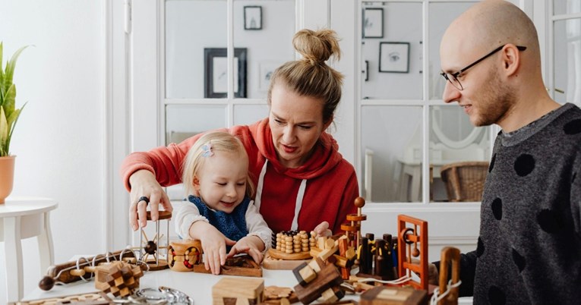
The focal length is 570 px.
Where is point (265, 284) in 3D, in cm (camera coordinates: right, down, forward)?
(-5, 28, 122)

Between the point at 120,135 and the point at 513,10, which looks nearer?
the point at 513,10

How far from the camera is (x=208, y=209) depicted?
169 cm

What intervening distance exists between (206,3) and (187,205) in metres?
1.49

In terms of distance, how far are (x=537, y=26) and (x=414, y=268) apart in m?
2.17

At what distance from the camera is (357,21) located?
2.84 m

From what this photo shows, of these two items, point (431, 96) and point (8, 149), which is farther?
point (431, 96)

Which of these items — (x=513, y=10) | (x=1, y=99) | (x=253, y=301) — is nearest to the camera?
(x=253, y=301)

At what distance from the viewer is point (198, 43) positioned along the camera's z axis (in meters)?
2.85

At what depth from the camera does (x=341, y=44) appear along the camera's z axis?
283cm

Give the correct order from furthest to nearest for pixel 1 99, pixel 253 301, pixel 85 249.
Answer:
1. pixel 85 249
2. pixel 1 99
3. pixel 253 301

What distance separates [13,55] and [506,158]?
2.29 meters

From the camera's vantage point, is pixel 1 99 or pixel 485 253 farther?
pixel 1 99

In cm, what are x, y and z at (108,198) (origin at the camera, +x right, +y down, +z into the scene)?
(-89, 22, 277)

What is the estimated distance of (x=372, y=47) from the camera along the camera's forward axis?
9.41ft

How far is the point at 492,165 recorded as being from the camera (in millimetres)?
1328

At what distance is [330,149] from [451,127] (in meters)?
1.19

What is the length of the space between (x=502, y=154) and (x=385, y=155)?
1.61 metres

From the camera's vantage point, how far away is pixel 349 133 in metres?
2.81

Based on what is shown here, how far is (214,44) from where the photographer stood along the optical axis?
285 centimetres

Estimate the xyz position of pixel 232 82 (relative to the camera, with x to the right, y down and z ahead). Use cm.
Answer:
(-29, -35, 283)

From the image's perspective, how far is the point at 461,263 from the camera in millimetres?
1368

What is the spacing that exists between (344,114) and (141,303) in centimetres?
192
